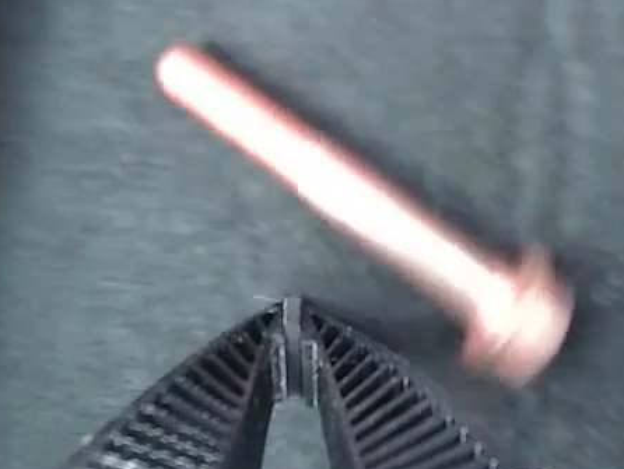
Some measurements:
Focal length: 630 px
The copper bolt at column 353, row 199 lies at roughly 11.8 cm from the camera.
A straight line from the copper bolt at column 353, row 199 to the point at column 351, row 353 would be 2.9 cm long.
Between the point at column 336, row 181 and the point at column 147, row 308, the one more in the foreground is the point at column 336, row 181.
The point at column 556, row 210 lies at roughly 12.4 cm from the camera.
In camera coordinates, the point at column 351, row 353 has a depth of 10.4 cm.
The depth of the point at column 440, row 77 is 12.3 cm.
The vector from the point at column 556, row 210 to the point at column 56, row 189 has a length of 10.5 cm.
In camera coordinates, the point at column 340, row 52 has a depth of 12.5 cm.
